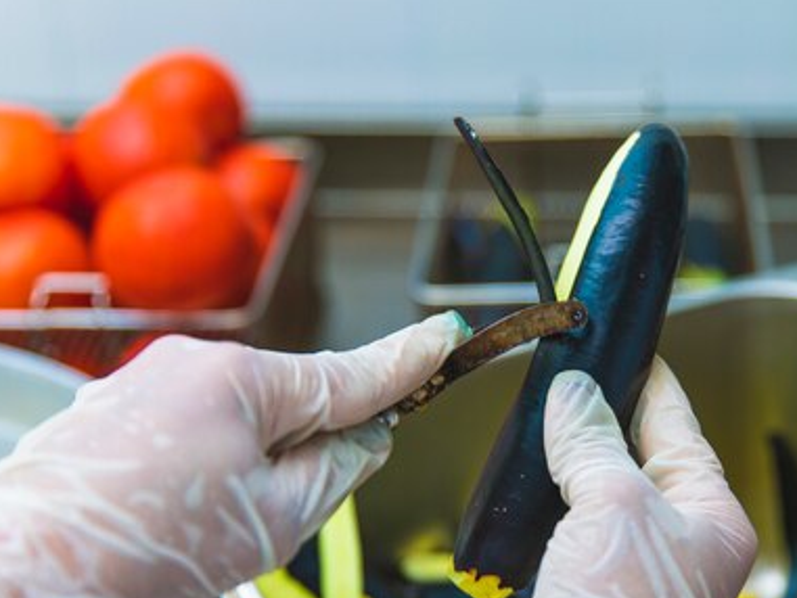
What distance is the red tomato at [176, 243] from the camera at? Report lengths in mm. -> 931 mm
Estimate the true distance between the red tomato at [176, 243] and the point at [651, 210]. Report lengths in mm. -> 341 mm
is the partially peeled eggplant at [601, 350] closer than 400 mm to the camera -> no
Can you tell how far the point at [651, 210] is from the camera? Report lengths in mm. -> 678 mm
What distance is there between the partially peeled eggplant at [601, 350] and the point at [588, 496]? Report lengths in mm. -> 61 mm
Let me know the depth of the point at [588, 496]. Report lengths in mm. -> 646 mm
